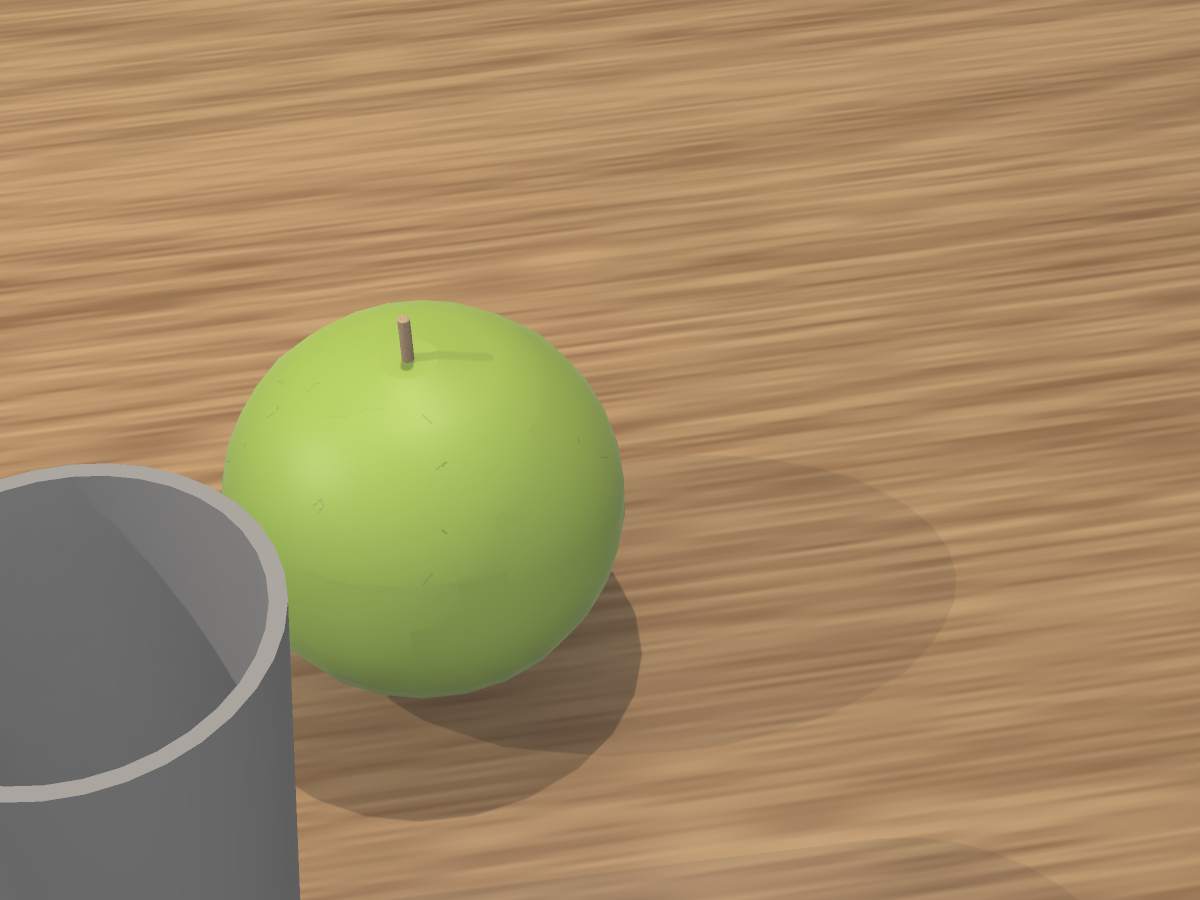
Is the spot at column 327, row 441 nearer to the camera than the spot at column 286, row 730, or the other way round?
spot at column 286, row 730

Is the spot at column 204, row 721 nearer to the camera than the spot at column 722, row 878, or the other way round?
spot at column 204, row 721

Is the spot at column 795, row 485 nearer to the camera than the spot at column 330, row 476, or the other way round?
spot at column 330, row 476

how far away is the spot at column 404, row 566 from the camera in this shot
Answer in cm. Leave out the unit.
46.2

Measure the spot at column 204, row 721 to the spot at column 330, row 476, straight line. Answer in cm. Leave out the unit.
11.1

